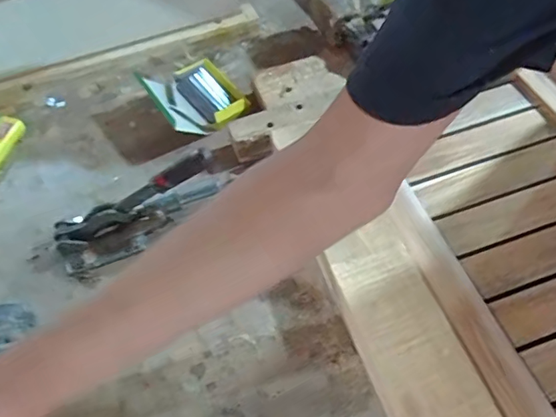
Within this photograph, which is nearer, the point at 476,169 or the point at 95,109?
the point at 476,169

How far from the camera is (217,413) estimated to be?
464mm

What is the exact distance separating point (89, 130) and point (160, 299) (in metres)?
0.424

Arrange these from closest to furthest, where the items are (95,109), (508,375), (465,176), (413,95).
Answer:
(413,95) < (508,375) < (465,176) < (95,109)

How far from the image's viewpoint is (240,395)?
0.473 metres

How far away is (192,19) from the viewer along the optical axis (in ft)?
2.772

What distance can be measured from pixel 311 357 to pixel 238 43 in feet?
1.636

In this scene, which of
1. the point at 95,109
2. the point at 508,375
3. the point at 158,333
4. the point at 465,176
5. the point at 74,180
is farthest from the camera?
the point at 95,109

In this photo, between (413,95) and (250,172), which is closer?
(413,95)

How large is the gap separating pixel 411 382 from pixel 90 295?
35.1 cm

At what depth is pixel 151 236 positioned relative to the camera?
57.6cm

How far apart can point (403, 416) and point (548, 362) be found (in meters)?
0.147

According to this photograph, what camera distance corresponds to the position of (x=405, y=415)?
15.90 inches

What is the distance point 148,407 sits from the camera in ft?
1.548

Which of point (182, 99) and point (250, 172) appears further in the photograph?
point (182, 99)

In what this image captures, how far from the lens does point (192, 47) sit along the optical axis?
0.743 metres

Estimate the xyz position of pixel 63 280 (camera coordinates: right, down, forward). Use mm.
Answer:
(-239, 80, 556)

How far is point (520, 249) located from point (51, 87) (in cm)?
64.0

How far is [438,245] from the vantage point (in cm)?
50.2

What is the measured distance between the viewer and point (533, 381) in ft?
1.410

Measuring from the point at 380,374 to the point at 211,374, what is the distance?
6.59 inches

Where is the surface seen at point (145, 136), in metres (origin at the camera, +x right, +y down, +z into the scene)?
(-0.185, -0.100, 0.693)

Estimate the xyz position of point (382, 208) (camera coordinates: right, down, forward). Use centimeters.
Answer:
(7.2, 0.0, 34.0)
